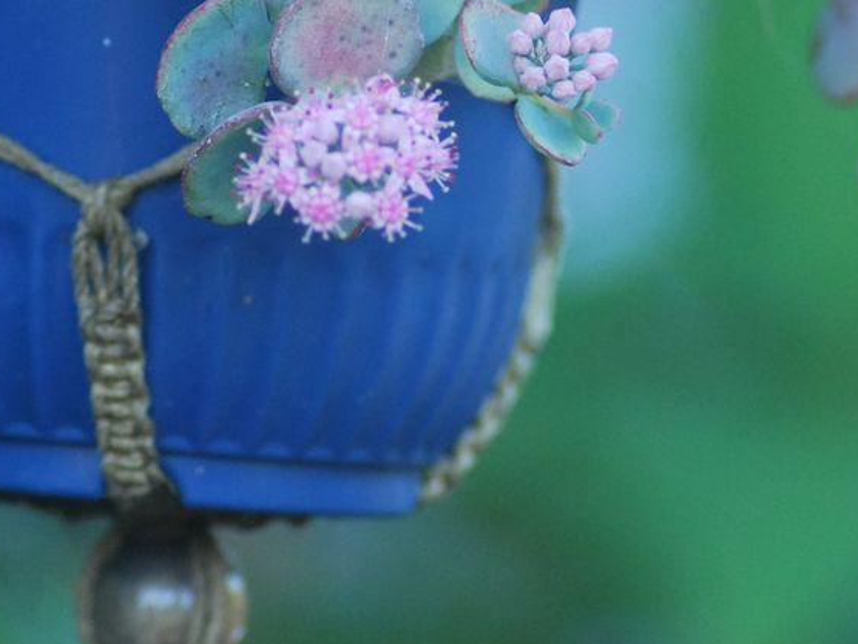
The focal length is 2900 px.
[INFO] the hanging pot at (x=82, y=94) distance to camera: 44.0 centimetres
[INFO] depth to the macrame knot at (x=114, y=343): 43.7 centimetres
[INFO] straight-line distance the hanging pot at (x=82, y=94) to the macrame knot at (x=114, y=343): 3.8 centimetres
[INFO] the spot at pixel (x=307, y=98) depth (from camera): 38.7 centimetres
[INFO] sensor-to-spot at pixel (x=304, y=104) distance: 38.6 centimetres
